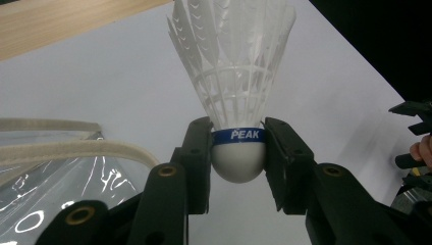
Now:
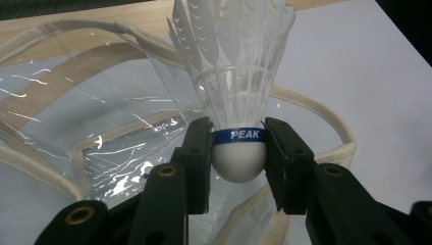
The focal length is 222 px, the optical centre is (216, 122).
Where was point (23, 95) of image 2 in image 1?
out of view
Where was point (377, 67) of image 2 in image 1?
[289, 45]
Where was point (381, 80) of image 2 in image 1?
[294, 58]
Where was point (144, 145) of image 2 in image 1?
out of view
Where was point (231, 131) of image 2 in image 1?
moved
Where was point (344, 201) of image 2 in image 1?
on the gripper
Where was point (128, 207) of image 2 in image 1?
on the gripper
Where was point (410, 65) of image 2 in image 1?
[321, 36]
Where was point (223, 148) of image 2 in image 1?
moved
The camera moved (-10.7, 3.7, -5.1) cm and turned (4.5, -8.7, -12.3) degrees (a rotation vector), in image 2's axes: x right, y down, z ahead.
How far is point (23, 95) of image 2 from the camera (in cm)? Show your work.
Same point in image 1: out of view, so can't triangulate
Depth ≈ 19.5 cm
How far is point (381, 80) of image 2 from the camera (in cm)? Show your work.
Same point in image 1: (294, 58)
Lens distortion: small
Corrected for the turn = (294, 58) rotated by (-4.5, 8.7, 12.3) degrees = (343, 95)
Shift in x = 343 − 381 = -38 px
Pixels from centre = 343 − 216 = 127 px
Depth = (focal length × move right − pixels from centre × move ahead) / shift = (222 × (-10.7) − 127 × (-5.1)) / (-38) = (-2375.4 − (-647.7)) / (-38) = -1727.7 / (-38) = 45.5 cm
